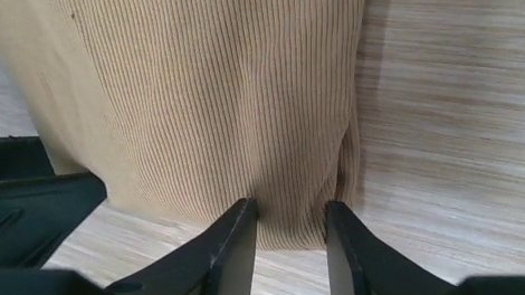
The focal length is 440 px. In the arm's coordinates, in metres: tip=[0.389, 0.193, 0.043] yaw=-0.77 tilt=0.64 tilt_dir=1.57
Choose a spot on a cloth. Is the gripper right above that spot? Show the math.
Cloth: pixel (196, 35)
Where the gripper would land: (288, 208)
Error right in the picture ≈ -0.026 m
Error up in the picture ≈ 0.057 m
Picture right, in the arm's axes = (cos(yaw), sin(yaw)) = (cos(-0.77), sin(-0.77)) = (0.718, -0.696)
Picture up, in the arm's axes = (-sin(yaw), cos(yaw)) = (0.696, 0.718)
Move = error right × picture right + error up × picture up = -0.026 × (0.718, -0.696) + 0.057 × (0.696, 0.718) = (0.021, 0.059) m
Goal = tip + move = (0.389, 0.193) + (0.021, 0.059) = (0.410, 0.252) m
Distance to move = √(0.021² + 0.059²) = 0.063 m
Lined up (within 0.02 m)? 0.063 ≥ 0.02, so no
